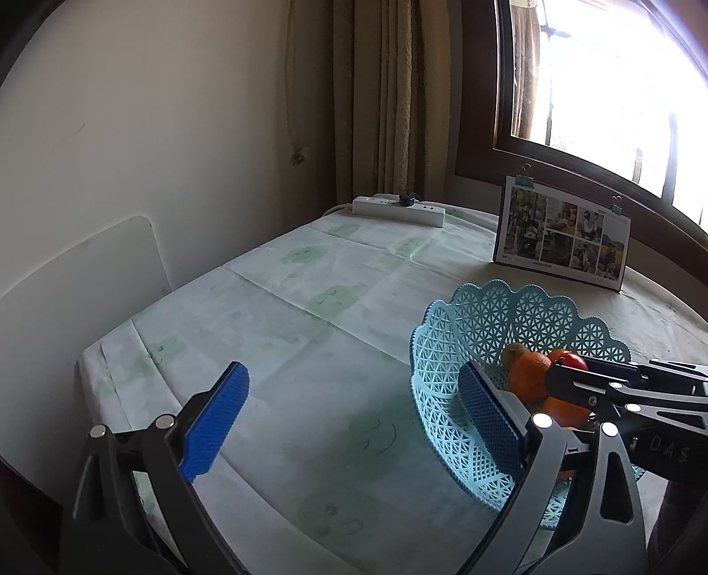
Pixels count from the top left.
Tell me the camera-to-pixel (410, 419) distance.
18.0 centimetres
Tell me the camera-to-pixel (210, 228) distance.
61.6 centimetres
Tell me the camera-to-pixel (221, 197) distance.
61.0 centimetres
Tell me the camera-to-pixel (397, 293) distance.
31.6 centimetres
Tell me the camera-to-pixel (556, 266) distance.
35.9 centimetres
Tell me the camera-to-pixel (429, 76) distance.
58.5 centimetres
